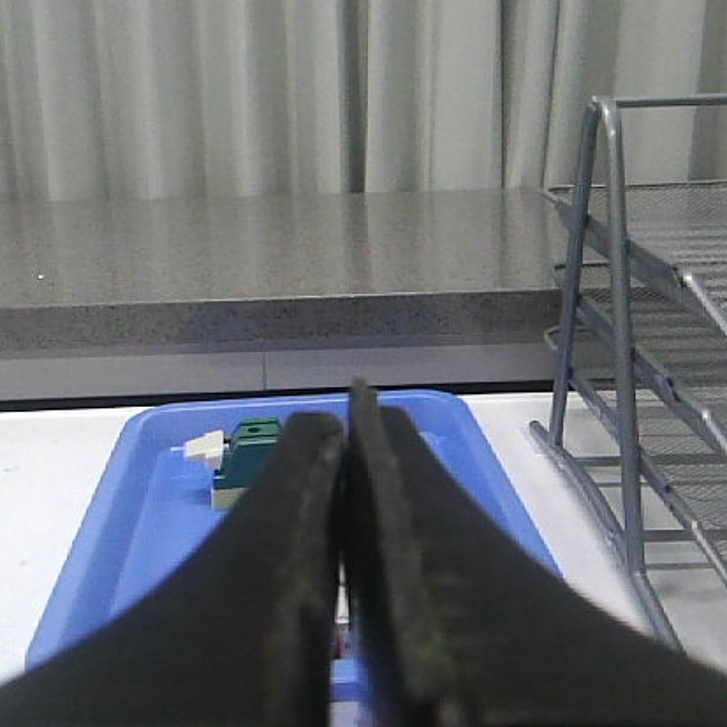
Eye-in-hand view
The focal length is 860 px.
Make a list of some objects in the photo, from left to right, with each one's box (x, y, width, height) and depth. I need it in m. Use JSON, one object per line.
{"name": "blue plastic tray", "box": [26, 391, 532, 274], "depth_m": 0.583}
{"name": "white plastic part", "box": [185, 430, 40, 40], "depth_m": 0.578}
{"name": "green plastic part", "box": [211, 417, 71, 92], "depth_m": 0.569}

